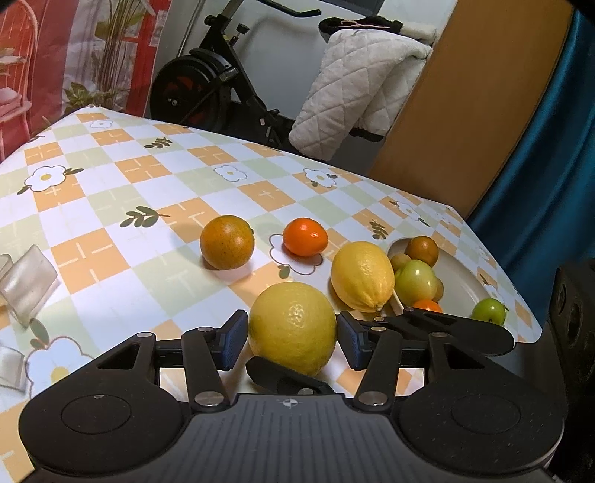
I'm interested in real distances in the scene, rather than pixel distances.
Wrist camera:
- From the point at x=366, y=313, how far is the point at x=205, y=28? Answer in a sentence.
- Measured in 3D, the distance from the point at x=366, y=313 to the point at x=205, y=28 is 158.9 centimetres.
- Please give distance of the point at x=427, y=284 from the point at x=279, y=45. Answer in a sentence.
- Measured in 3D, the distance from the point at x=427, y=284 to the point at x=279, y=45 is 134.6 centimetres.
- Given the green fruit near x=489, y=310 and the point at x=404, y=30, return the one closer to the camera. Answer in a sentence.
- The nearer to the camera, of the green fruit near x=489, y=310 and the point at x=404, y=30, is the green fruit near x=489, y=310.
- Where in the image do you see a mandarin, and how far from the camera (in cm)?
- x=305, y=236, 25.9 centimetres
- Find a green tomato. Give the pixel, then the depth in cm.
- x=415, y=282, 25.3 centimetres
